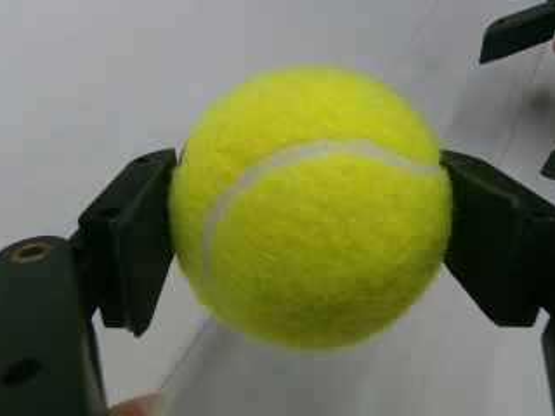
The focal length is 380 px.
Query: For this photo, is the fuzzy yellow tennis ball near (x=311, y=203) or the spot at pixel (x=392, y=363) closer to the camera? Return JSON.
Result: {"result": "fuzzy yellow tennis ball near (x=311, y=203)"}
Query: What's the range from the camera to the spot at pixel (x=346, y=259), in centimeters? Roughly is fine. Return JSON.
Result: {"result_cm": 8}
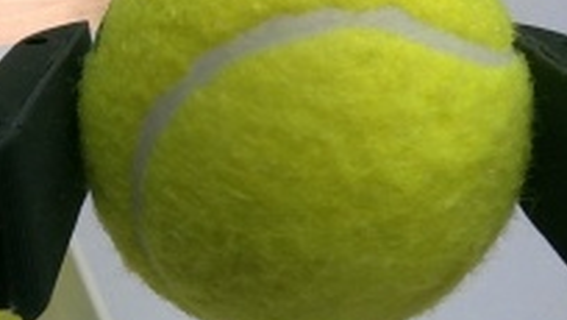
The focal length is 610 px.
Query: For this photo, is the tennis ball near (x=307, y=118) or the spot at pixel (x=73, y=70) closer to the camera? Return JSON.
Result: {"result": "tennis ball near (x=307, y=118)"}
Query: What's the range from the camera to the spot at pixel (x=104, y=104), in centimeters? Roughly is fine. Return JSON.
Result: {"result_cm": 9}
